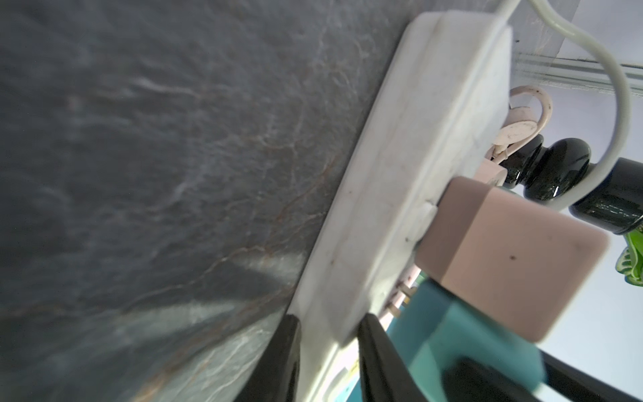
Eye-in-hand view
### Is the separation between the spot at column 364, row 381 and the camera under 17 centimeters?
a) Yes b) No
a) Yes

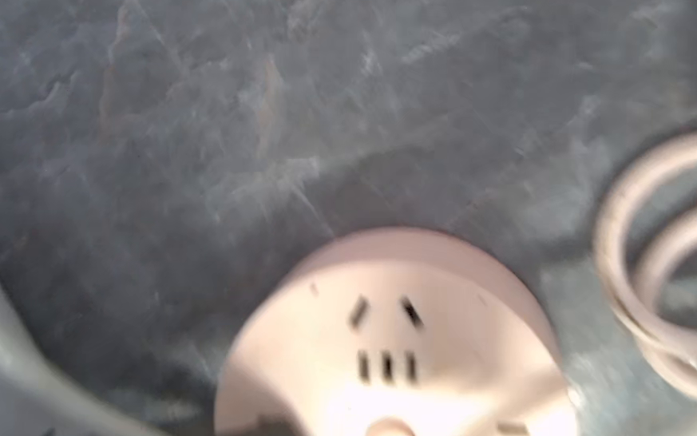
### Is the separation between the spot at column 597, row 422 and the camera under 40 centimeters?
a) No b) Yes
b) Yes

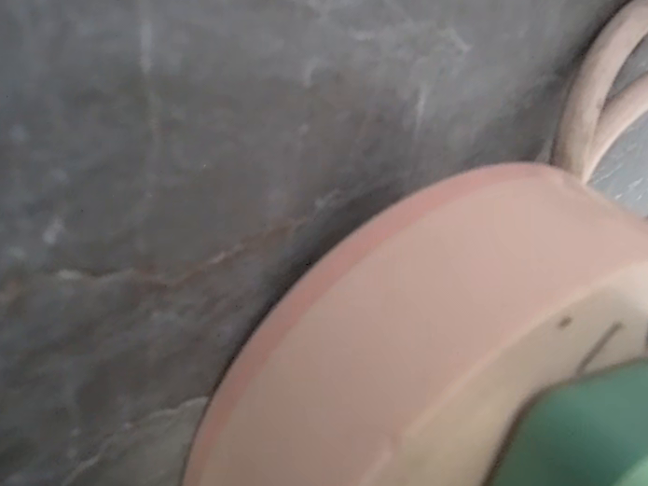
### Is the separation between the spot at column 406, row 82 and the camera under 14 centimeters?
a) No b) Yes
b) Yes

